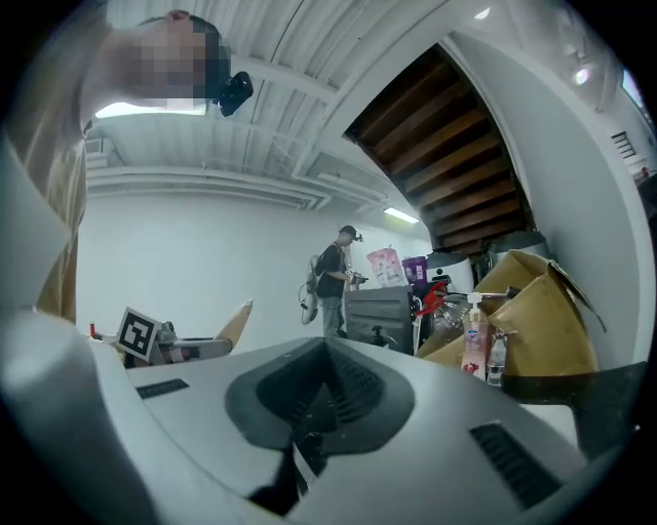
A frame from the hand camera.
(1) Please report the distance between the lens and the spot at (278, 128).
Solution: 1.45 meters
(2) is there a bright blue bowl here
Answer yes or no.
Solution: No
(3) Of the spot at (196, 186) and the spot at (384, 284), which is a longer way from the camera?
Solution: The spot at (196, 186)
